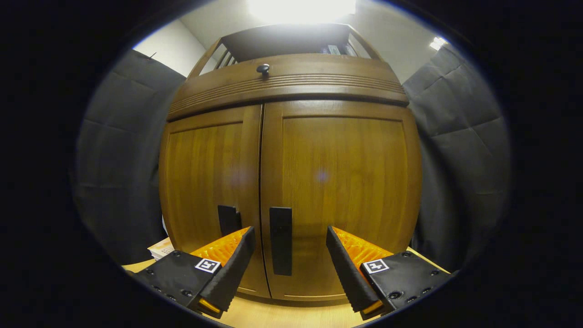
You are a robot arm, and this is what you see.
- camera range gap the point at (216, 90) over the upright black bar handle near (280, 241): 0.033 meters
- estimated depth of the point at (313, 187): 0.211 meters
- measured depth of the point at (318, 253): 0.202 meters
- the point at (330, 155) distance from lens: 0.210 meters
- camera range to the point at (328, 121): 0.213 meters
